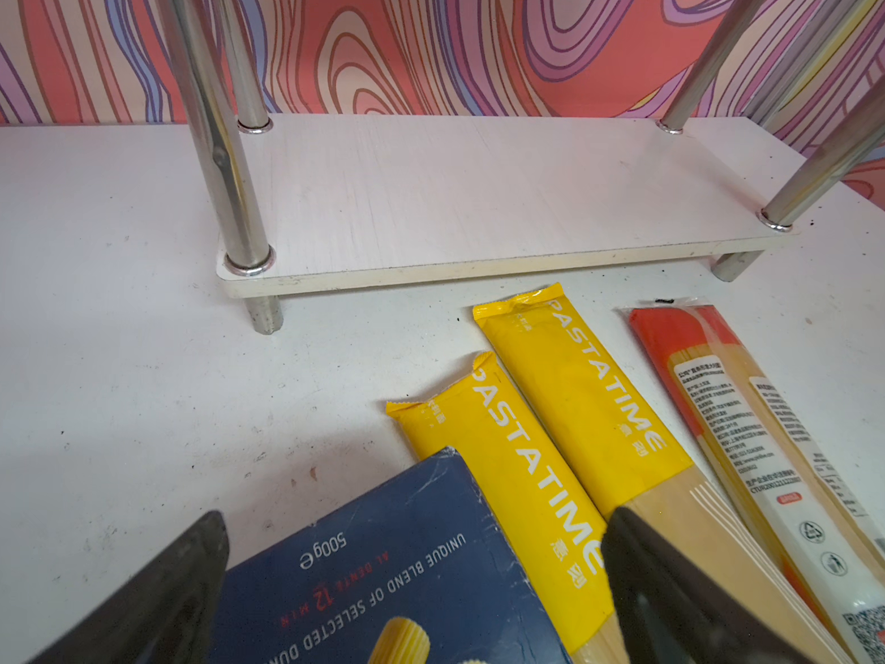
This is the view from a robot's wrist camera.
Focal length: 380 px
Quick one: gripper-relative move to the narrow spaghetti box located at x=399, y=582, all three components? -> Should be 0.4 centimetres left, 6.7 centimetres down and 2.9 centimetres forward.
